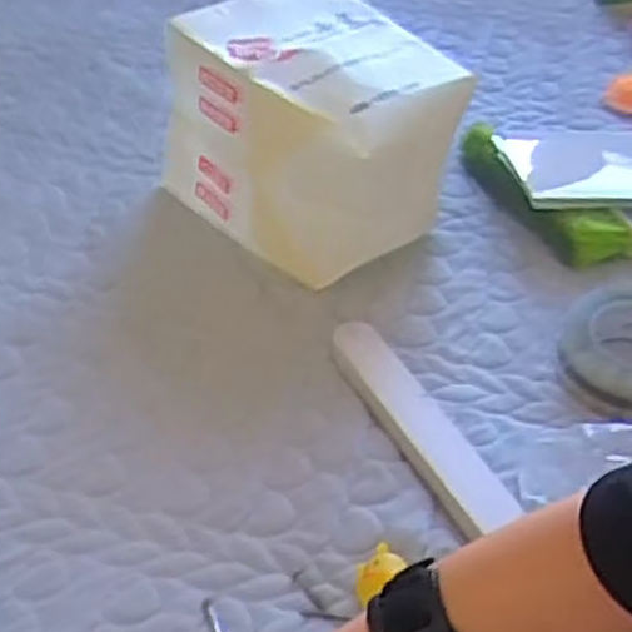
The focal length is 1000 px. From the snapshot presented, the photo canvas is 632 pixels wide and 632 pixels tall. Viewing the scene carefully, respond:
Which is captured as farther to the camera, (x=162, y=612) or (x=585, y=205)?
(x=585, y=205)

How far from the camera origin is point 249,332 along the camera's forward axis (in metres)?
0.85

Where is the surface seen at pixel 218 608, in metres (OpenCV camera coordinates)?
(-0.066, 0.197, 0.665)

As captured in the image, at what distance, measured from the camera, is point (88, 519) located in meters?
0.71

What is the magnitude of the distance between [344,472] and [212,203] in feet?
1.07

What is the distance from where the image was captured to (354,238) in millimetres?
864

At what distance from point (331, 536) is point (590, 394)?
0.25 metres

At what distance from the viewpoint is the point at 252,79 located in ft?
2.77

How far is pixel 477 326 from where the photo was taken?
2.878ft

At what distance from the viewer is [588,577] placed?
15.81 inches

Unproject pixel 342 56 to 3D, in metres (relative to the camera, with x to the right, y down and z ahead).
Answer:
(0.022, -0.225, 0.872)

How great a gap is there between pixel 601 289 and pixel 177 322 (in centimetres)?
37.2

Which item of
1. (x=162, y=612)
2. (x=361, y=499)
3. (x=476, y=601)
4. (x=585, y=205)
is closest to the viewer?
(x=476, y=601)

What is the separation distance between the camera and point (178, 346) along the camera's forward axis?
832 mm

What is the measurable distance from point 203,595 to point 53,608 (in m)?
0.10

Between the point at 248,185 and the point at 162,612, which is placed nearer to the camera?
the point at 162,612

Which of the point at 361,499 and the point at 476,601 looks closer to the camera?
the point at 476,601

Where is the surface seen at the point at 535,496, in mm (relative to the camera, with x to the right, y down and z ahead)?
(159, 131, 732)

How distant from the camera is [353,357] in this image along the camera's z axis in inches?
32.15

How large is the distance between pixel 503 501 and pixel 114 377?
1.056 feet

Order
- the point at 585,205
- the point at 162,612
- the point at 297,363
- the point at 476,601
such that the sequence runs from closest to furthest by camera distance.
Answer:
the point at 476,601 < the point at 162,612 < the point at 297,363 < the point at 585,205

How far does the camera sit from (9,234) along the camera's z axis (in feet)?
3.09

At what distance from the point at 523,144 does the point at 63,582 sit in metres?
0.63
